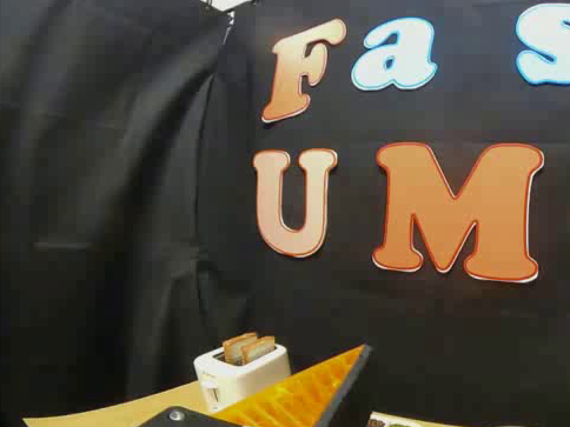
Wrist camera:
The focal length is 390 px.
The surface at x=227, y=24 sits 1297 mm from the camera.
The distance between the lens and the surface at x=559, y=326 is 555 mm.
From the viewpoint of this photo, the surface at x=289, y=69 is 1041 mm away.
